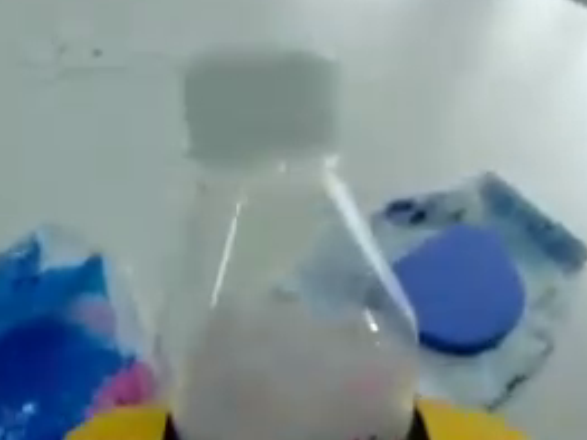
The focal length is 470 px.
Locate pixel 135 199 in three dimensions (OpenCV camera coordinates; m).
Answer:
(-0.089, -0.011, 0.256)

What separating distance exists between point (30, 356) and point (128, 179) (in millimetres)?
136

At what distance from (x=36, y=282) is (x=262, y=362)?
12.7 cm

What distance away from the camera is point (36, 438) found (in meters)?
0.143

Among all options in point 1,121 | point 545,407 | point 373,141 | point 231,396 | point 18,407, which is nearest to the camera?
point 231,396

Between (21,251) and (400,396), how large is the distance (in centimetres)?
19.1

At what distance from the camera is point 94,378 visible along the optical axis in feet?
0.536

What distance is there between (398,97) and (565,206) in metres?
0.181

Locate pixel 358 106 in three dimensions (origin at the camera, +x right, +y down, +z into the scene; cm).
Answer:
(5.4, -9.4, 38.4)

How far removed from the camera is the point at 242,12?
466mm

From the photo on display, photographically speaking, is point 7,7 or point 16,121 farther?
point 7,7

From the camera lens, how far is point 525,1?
985 mm

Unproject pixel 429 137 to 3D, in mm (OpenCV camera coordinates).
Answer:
(113, -68, 380)

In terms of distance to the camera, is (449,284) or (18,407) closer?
(18,407)

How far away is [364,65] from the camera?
44.3 centimetres

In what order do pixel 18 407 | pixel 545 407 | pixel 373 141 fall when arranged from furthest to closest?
pixel 373 141 → pixel 545 407 → pixel 18 407

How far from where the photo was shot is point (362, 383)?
0.266 feet

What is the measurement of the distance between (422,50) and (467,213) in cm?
28.8

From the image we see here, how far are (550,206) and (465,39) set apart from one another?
33.4 centimetres

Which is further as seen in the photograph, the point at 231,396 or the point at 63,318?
the point at 63,318

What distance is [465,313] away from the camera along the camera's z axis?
0.242m

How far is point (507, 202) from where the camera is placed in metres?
0.311

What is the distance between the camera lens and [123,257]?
22.8 cm
